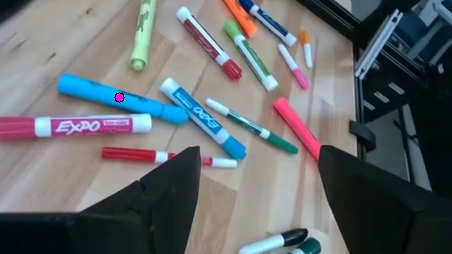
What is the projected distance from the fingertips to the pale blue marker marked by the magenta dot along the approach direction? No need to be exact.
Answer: ~15 cm
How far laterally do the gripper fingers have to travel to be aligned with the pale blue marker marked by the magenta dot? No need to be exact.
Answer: left: 12 cm
